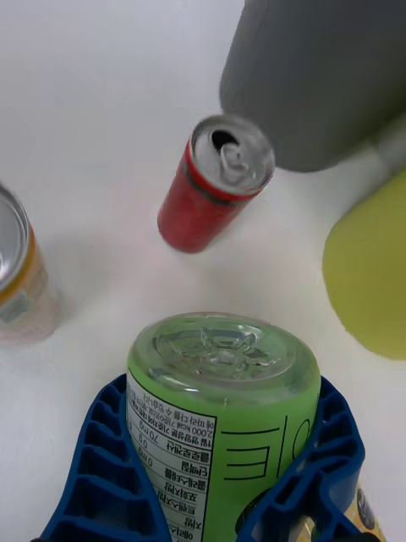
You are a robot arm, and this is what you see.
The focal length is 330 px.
> How much farther from the camera is the spot at (244, 295) than the spot at (47, 241)? (Unit: centimeters)
I'd say 3.7 cm.
> Say whether the spot at (353, 326) sits closer to the lens than the spot at (205, 158) does. Yes or no?
no
> From where the camera sits, does the spot at (45, 377) lie nearer than the spot at (182, 262)? Yes or no?
yes
> How far off is the spot at (42, 515) from whoever took this picture? (Unit: centimeters)
19.6 cm, roughly.
> Estimate the true distance between the spot at (205, 158) and the spot at (182, 262). (Unit: centimeters)
10.7 cm
